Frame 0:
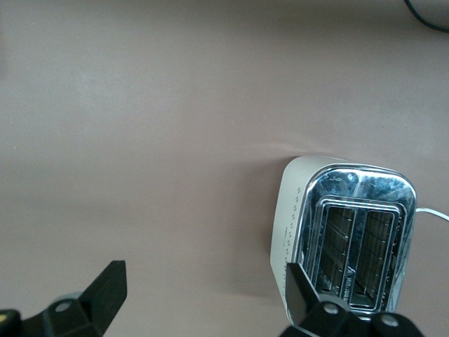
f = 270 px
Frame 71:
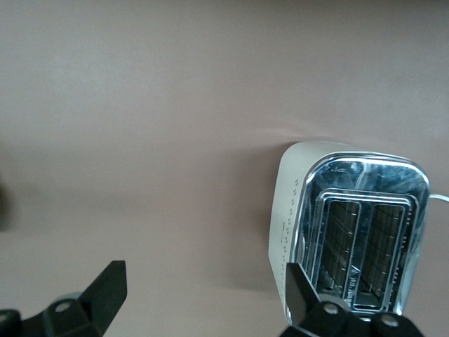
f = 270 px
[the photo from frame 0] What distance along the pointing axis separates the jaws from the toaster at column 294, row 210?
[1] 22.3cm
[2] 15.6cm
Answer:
1
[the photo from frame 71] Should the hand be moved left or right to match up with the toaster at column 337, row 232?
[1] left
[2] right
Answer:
2
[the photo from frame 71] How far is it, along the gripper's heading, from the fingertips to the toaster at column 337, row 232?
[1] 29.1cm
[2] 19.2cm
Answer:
2
